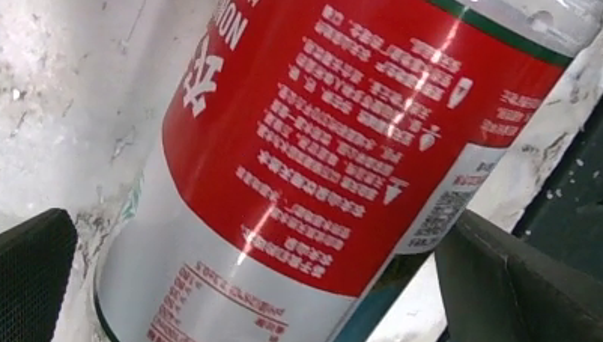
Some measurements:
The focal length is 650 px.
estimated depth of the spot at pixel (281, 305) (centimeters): 10.9
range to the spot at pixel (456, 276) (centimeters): 13.6
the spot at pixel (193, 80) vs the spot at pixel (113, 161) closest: spot at pixel (193, 80)
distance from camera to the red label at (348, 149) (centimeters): 9.9
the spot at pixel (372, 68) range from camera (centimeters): 9.4
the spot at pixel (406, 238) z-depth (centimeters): 10.9
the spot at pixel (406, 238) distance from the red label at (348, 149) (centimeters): 2.0
